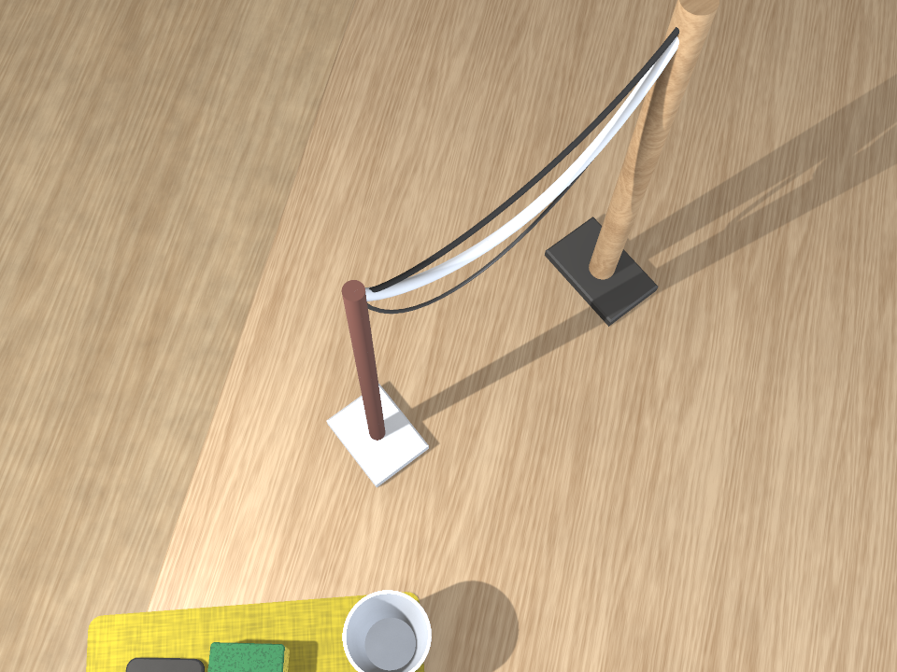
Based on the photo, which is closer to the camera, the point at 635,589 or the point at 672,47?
the point at 672,47

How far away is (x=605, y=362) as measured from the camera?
106.0 cm

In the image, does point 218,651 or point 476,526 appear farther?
point 476,526

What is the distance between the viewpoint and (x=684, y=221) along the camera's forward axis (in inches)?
44.17

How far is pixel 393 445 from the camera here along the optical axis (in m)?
1.01

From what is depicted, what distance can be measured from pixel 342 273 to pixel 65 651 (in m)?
1.00

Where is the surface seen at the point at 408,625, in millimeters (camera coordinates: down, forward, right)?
(269, 955, -37)

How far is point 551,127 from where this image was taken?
1.16 meters

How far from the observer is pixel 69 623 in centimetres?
172.2

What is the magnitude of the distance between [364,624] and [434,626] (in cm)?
6.9

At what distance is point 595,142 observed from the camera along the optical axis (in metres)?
0.78

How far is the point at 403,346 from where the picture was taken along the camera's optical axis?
106.3 cm

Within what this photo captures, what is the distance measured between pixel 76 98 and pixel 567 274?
141.5 cm

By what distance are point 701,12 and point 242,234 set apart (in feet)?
4.67

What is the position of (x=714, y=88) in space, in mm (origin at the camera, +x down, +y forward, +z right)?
(-286, 1187, 306)

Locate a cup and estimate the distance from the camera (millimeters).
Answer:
[387,633], 952 millimeters

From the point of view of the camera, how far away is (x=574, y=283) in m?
1.08

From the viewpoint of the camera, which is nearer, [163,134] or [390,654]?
[390,654]
